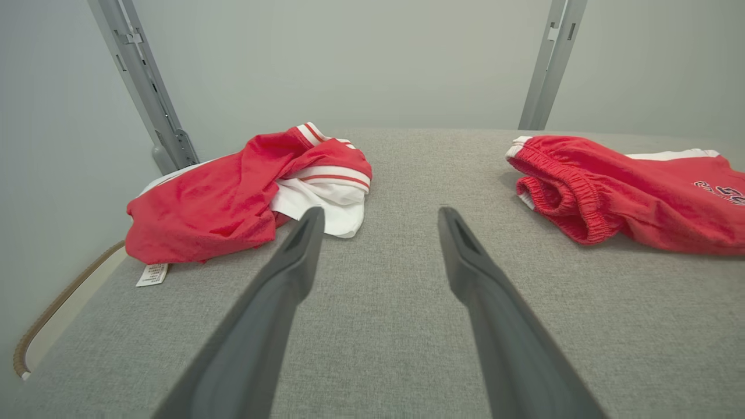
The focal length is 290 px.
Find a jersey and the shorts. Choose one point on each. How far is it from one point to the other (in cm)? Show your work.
Jersey: at (233, 198), depth ≈ 27.9 cm
Shorts: at (628, 191), depth ≈ 23.2 cm
Offset in the image plane ≈ 35.3 cm
Depth offset = 27.9 - 23.2 = 4.7 cm
Total distance = √(offset in the image plane² + depth offset²) = √(35.3² + 4.7²) = 35.6 cm
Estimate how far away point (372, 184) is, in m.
0.332
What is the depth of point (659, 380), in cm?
17.0
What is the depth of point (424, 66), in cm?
68.9
